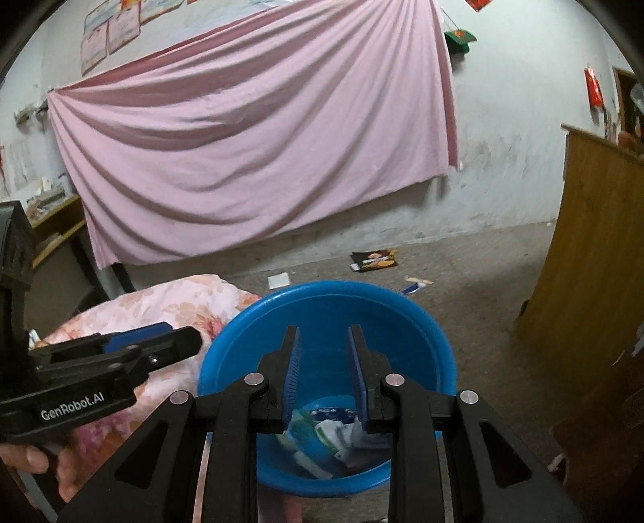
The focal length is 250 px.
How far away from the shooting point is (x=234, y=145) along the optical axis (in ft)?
2.779

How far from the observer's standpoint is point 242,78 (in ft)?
2.314

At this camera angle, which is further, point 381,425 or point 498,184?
point 498,184

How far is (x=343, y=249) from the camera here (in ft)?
3.979

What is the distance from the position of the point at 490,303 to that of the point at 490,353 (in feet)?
0.847

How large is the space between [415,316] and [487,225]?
52.90 inches

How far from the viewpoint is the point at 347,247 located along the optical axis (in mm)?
1212

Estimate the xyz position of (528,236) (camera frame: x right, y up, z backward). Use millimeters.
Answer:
(1338, 203, -1149)

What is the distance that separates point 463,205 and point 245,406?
1399mm

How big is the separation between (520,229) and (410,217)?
879mm

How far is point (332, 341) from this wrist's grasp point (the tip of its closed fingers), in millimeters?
253

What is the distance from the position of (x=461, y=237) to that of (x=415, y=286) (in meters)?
0.542

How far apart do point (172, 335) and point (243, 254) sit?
1.084 meters

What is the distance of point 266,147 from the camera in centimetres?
86.4

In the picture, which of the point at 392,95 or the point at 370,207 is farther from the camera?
the point at 370,207

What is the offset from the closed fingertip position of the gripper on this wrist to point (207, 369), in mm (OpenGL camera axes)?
(-121, -73, -104)

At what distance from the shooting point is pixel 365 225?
1156 mm

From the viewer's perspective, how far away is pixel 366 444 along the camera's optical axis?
0.322 meters

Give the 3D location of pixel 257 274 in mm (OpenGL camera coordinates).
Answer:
(-309, -30, -1219)

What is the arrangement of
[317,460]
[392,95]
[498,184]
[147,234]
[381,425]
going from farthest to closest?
[498,184]
[147,234]
[392,95]
[317,460]
[381,425]

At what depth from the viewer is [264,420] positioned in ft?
0.213

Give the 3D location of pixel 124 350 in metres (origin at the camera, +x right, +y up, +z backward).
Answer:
(-0.090, -0.038, -0.084)

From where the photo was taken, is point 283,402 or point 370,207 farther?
point 370,207

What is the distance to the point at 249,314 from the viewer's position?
12.15 inches

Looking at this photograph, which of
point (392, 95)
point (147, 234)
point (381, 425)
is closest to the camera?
point (381, 425)

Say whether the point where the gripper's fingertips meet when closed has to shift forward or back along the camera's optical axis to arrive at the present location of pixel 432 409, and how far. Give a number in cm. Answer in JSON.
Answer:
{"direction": "back", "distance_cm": 6.3}

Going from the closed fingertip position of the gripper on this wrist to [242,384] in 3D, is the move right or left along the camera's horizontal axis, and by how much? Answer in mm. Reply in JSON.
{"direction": "left", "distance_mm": 27}
